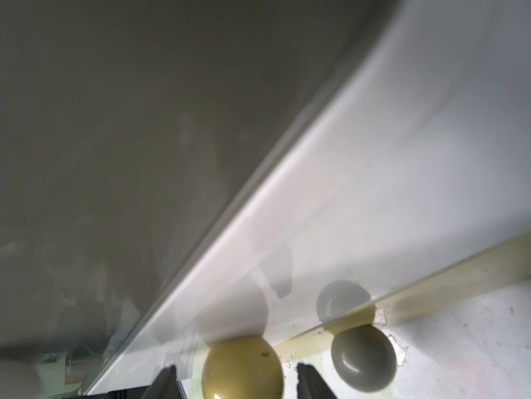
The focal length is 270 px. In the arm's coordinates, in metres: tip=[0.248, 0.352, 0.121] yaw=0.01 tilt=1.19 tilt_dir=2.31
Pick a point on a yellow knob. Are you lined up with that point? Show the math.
Yellow knob: at (243, 384)
Spot straight below the gripper: (230, 376)
Offset right in the picture ≈ 0.013 m
Offset up in the picture ≈ 0.001 m
Picture right, in the arm's axes = (cos(yaw), sin(yaw)) = (cos(0.01), sin(0.01)) = (1.000, 0.010)
Picture up, in the arm's axes = (-sin(yaw), cos(yaw)) = (-0.010, 1.000)
Move = offset right · picture right + offset up · picture up = 0.013 · (1.000, 0.010) + 0.001 · (-0.010, 1.000) = (0.013, 0.001) m
New position = tip + move = (0.248, 0.352) + (0.013, 0.001) = (0.261, 0.353) m
Distance to move = √(0.013² + 0.001²) = 0.013 m
Lined up (within 0.02 m)? 0.013 < 0.02, so yes
